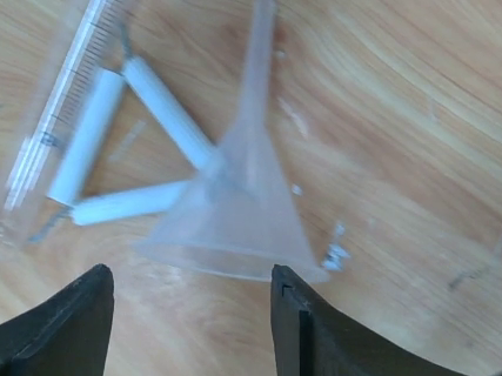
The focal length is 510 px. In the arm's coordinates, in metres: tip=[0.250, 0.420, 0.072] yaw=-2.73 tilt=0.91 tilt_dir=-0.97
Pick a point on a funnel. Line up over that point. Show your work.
Funnel: at (228, 233)
Going straight down, the gripper lands at: (226, 266)
Gap right in the picture ≈ 0.001 m
Gap up in the picture ≈ 0.014 m
Picture right, in the arm's axes = (cos(yaw), sin(yaw)) = (cos(-2.73), sin(-2.73)) = (-0.916, -0.400)
Picture up, in the arm's axes = (-sin(yaw), cos(yaw)) = (0.400, -0.916)
Move = gap right × picture right + gap up × picture up = 0.001 × (-0.916, -0.400) + 0.014 × (0.400, -0.916) = (0.005, -0.013) m
New position = tip + move = (0.250, 0.420) + (0.005, -0.013) = (0.255, 0.407) m
Distance to move = √(0.005² + (-0.013)²) = 0.014 m
Lined up before moving (within 0.02 m)? 0.014 < 0.02, so yes
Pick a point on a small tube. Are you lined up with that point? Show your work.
Small tube: at (145, 81)
Going straight down, the gripper lands at: (226, 266)
Gap right in the picture ≈ -0.030 m
Gap up in the picture ≈ 0.071 m
Picture right, in the arm's axes = (cos(yaw), sin(yaw)) = (cos(-2.73), sin(-2.73)) = (-0.916, -0.400)
Picture up, in the arm's axes = (-sin(yaw), cos(yaw)) = (0.400, -0.916)
Move = gap right × picture right + gap up × picture up = -0.030 × (-0.916, -0.400) + 0.071 × (0.400, -0.916) = (0.056, -0.053) m
New position = tip + move = (0.250, 0.420) + (0.056, -0.053) = (0.306, 0.367) m
Distance to move = √(0.056² + (-0.053)²) = 0.077 m
Lined up (within 0.02 m)? 0.077 ≥ 0.02, so no
